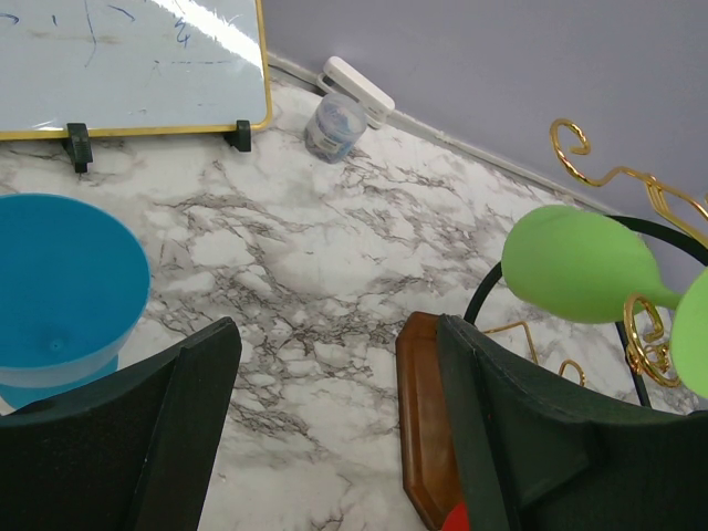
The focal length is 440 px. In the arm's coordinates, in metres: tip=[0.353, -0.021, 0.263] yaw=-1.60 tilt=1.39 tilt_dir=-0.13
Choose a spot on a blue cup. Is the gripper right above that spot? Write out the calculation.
Blue cup: at (74, 270)
Spot straight below the gripper: (189, 423)
Gap right in the image: about -0.095 m
Gap up in the image: about 0.060 m
Image right, in the arm's axes = (cos(yaw), sin(yaw)) = (cos(-1.60), sin(-1.60)) = (-0.029, -1.000)
Image up, in the arm's axes = (-sin(yaw), cos(yaw)) = (1.000, -0.029)
Move = gap right * image right + gap up * image up = -0.095 * (-0.029, -1.000) + 0.060 * (1.000, -0.029) = (0.063, 0.093) m
Target = tip + move = (0.353, -0.021) + (0.063, 0.093) = (0.416, 0.072) m
Distance to move = sqrt(0.063^2 + 0.093^2) = 0.112 m
Lined up (within 0.02 m)? 0.112 >= 0.02, so no
